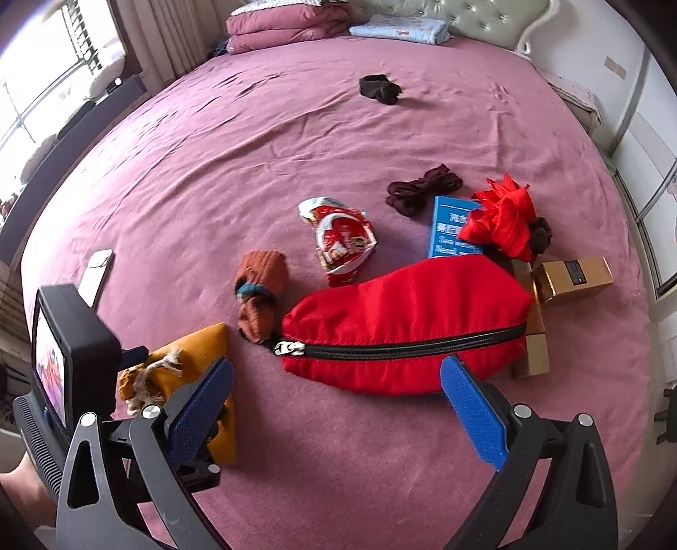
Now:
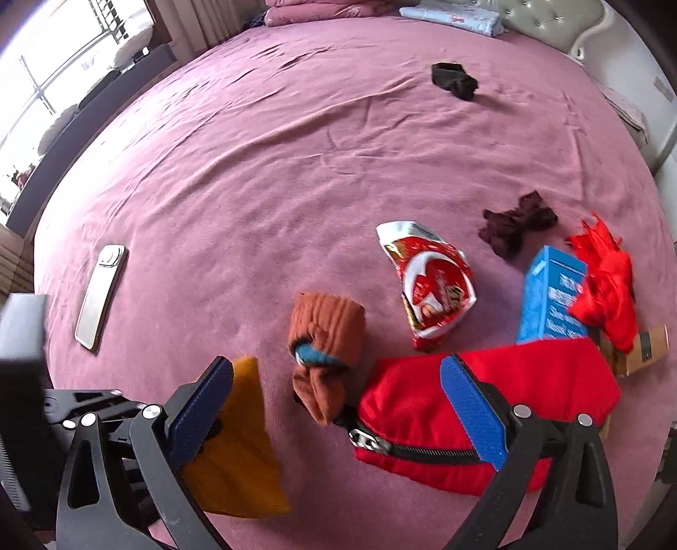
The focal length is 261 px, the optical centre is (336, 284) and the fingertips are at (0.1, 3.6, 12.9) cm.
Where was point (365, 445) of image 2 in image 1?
[286, 351]
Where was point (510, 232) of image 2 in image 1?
[410, 195]
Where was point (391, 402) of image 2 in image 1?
[302, 312]
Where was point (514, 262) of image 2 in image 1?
[419, 219]
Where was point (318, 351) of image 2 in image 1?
[249, 283]
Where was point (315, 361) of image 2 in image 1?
[248, 291]
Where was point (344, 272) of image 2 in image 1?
[277, 241]
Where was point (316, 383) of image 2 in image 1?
[250, 309]
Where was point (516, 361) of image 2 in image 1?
[409, 278]
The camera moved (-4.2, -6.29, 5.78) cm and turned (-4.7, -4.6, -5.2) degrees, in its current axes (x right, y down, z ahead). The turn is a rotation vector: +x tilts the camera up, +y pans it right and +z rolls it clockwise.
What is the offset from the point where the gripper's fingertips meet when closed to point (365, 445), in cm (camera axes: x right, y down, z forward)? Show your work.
Match in image 1: (286, 351)
Lens distortion: too large to triangulate
Depth by eye ≈ 13.0 cm
Right of the camera ≈ 1.7 cm
Down from the camera ≈ 9.4 cm
Offset = (right, down, depth) - fingertips = (1.7, 9.4, 13.0) - (0.1, 3.6, 12.9) = (1.6, 5.8, 0.1) cm
Between the fingers? no
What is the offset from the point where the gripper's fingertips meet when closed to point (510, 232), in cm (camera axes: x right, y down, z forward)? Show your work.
Match in image 1: (410, 195)
Lens distortion: too large to triangulate
Depth by eye ≈ 18.6 cm
Right of the camera ≈ 15.0 cm
Down from the camera ≈ -4.5 cm
Offset = (right, down, depth) - fingertips = (15.0, -4.5, 18.6) - (0.1, 3.6, 12.9) = (14.9, -8.1, 5.7) cm
Between the fingers? no
